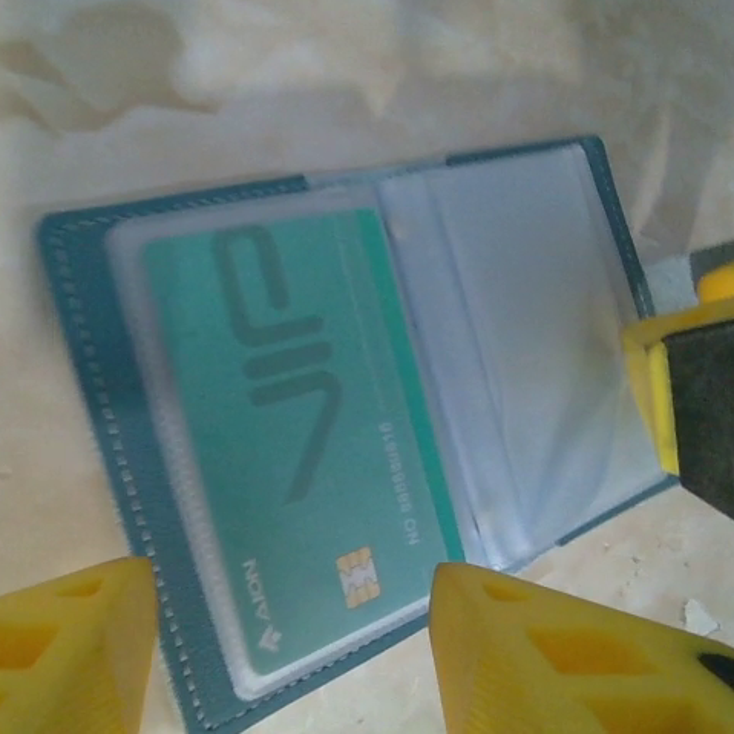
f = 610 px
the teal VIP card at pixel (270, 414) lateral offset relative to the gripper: Left by 0.5 cm
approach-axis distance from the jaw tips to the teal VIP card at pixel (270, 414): 3.6 cm
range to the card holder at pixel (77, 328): 11.1 cm
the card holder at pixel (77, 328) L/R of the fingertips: Left
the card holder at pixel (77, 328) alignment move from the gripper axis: Left by 4.0 cm, up by 3.0 cm
